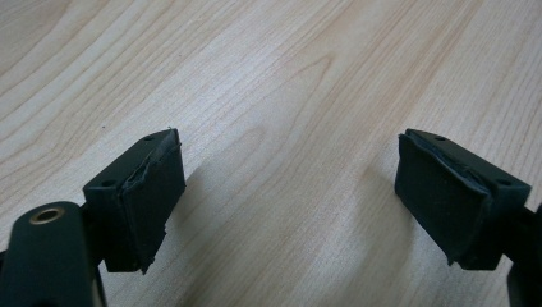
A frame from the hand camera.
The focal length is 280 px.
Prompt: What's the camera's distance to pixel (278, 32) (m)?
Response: Maybe 0.132 metres.

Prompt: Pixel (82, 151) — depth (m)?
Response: About 0.106 metres.

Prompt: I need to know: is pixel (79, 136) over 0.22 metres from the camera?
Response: nope

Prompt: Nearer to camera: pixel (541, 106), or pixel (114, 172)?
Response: Looks like pixel (114, 172).

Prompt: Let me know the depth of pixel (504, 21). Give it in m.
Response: About 0.137 metres.

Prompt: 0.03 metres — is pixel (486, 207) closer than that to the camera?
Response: nope

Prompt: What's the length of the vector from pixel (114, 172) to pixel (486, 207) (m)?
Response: Straight line: 0.085 metres.

